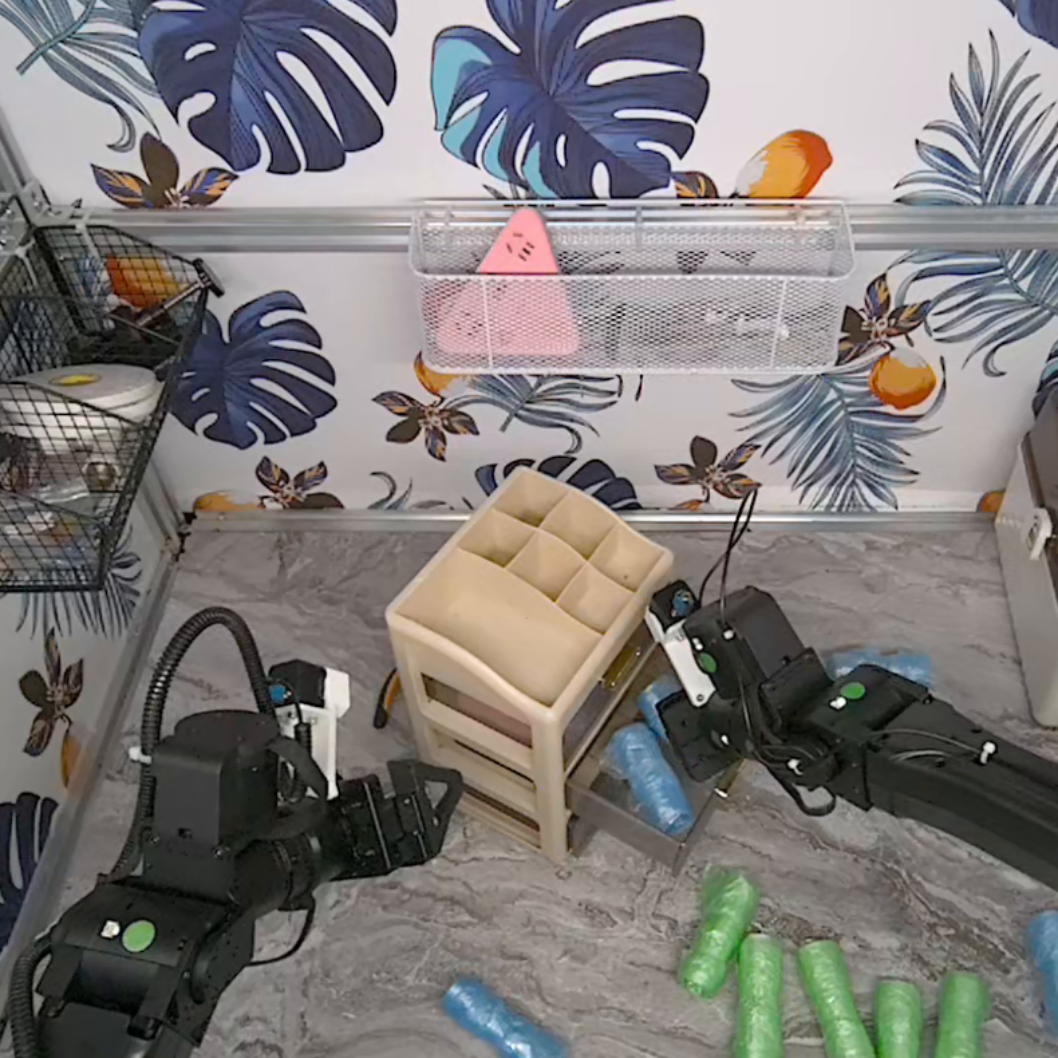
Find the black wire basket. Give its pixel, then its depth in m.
(10, 450), 0.958 m
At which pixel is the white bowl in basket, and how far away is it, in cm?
(83, 409), 80.9 cm
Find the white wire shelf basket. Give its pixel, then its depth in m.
(656, 287), 1.052 m
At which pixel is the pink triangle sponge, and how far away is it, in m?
(512, 308), 0.900 m
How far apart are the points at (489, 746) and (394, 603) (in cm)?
14.9
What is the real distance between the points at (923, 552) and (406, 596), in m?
0.697
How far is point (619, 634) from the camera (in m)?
0.815
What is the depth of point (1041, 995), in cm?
87.4
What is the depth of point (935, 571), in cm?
119.5
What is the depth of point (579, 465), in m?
1.236
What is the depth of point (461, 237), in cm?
94.1
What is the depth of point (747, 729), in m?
0.691
